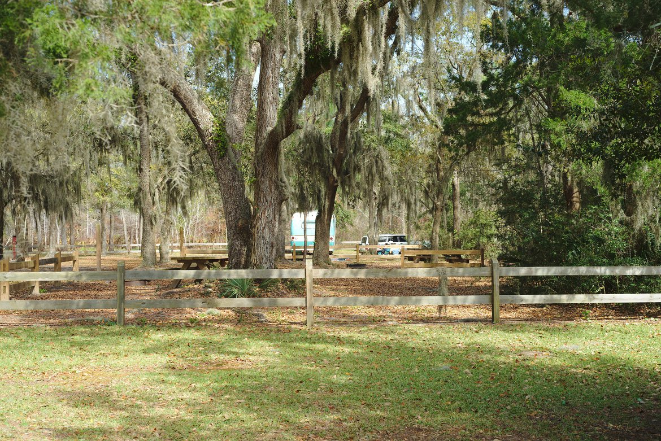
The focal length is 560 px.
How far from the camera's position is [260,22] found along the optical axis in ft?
13.8

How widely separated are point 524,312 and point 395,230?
50105 mm

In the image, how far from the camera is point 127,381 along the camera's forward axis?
225 inches

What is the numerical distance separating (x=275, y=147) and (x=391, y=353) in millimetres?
5830

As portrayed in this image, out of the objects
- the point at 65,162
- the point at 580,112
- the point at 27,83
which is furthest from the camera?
the point at 580,112

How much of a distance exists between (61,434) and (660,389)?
5250 millimetres

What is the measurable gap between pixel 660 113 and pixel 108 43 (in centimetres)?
500

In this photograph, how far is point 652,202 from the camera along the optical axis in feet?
32.1

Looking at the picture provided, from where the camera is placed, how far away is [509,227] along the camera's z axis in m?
14.3

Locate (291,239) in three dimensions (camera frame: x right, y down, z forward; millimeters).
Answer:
(-2163, 1042, 31312)

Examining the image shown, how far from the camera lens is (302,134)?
1919 centimetres

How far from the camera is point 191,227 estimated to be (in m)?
58.9

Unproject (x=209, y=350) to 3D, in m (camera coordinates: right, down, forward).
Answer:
(-1.55, 1.67, 7.17)

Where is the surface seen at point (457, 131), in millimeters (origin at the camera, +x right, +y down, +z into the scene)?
(2891, -2025, 12711)

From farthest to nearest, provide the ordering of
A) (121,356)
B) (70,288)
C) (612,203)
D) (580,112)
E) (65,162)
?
1. (70,288)
2. (612,203)
3. (580,112)
4. (121,356)
5. (65,162)

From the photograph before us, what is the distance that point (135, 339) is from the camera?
783cm

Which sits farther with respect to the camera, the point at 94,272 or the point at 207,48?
the point at 94,272

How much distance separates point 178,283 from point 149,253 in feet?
23.3

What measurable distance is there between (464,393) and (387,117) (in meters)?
17.8

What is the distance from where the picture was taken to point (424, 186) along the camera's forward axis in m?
24.4

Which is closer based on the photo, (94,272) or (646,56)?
(646,56)

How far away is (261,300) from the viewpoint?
28.5 feet
